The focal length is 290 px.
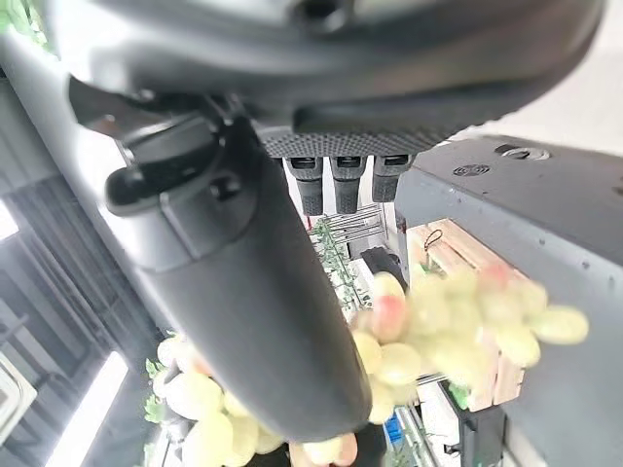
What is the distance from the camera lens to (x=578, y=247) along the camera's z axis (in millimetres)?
475

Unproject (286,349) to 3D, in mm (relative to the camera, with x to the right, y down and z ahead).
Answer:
(-5, 23, 62)

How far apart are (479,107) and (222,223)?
0.049 m

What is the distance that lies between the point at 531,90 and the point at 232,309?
0.066 meters

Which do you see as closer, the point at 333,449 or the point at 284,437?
the point at 284,437

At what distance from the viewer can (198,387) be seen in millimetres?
151

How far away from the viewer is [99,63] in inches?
1.67

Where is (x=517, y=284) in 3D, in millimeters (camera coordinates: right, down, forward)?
(105, 22, 146)

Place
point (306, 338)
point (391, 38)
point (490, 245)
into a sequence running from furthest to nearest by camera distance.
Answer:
point (490, 245) > point (306, 338) > point (391, 38)

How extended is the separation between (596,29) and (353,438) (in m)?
0.214

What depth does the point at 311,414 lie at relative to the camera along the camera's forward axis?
70 mm

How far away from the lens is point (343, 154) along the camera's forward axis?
98mm

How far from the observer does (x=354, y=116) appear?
0.054 meters

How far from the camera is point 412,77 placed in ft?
0.147

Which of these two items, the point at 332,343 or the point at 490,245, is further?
the point at 490,245

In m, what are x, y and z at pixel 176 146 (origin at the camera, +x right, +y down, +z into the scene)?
(-0.023, -0.016, 0.050)

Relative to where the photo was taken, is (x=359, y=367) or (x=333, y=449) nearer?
(x=359, y=367)

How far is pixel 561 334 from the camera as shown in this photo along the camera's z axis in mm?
143

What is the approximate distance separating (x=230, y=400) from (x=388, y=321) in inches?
3.63

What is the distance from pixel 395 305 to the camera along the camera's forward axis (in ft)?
0.483

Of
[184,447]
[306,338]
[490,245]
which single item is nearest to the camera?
[306,338]
